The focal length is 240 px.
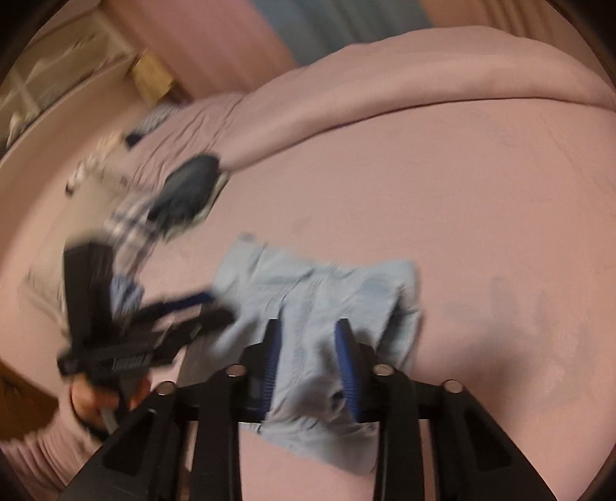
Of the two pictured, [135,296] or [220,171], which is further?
[220,171]

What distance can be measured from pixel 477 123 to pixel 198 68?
152.3cm

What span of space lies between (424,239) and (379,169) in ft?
0.499

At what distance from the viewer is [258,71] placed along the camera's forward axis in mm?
1025

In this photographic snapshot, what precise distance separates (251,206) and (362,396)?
439 mm

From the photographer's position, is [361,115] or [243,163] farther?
[243,163]

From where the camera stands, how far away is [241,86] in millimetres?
1114

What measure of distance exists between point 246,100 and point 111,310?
1190mm

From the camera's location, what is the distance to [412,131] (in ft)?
1.127

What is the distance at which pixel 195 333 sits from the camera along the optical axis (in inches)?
5.64

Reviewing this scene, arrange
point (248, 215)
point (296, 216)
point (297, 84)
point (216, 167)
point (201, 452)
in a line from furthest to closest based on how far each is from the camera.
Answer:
point (297, 84), point (216, 167), point (248, 215), point (296, 216), point (201, 452)

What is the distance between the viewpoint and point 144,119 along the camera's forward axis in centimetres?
101.5

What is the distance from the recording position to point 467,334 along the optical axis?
0.507 feet

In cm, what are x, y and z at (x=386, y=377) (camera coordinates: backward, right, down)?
(-7.4, 2.9, 4.1)

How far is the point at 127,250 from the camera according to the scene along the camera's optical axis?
604 millimetres

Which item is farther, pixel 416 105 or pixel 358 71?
pixel 358 71

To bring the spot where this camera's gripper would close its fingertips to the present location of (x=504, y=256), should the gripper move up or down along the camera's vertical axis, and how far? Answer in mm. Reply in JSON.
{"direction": "up", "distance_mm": 40}

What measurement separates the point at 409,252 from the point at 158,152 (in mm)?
1014

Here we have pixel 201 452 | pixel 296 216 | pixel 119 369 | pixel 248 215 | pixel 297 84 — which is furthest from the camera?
pixel 297 84

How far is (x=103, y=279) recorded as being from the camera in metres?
0.121

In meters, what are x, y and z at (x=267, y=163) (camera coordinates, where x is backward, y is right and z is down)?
(-0.560, -0.095, -0.242)

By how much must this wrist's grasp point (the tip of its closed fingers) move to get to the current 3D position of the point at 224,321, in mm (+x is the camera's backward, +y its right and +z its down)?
(-21, -55, 5)

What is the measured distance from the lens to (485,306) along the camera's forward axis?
157mm

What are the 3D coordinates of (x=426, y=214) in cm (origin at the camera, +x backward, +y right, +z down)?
(-24.2, 13.6, -5.1)

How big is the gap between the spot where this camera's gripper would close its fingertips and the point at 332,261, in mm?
152

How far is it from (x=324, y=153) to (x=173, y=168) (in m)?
0.665

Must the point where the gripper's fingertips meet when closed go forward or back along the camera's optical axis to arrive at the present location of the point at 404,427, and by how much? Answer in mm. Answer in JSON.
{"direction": "back", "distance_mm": 79}
